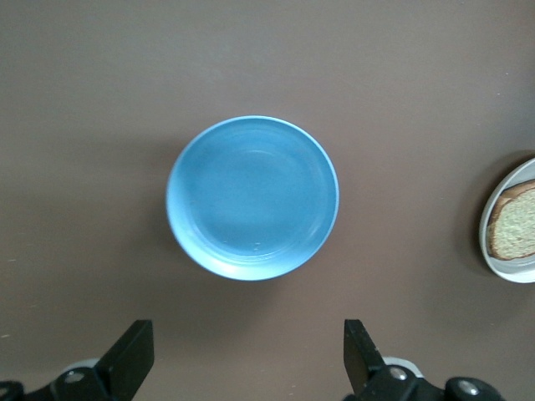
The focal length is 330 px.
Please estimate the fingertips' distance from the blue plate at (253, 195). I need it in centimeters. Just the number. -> 23.8
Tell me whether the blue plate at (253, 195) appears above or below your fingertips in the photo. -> above
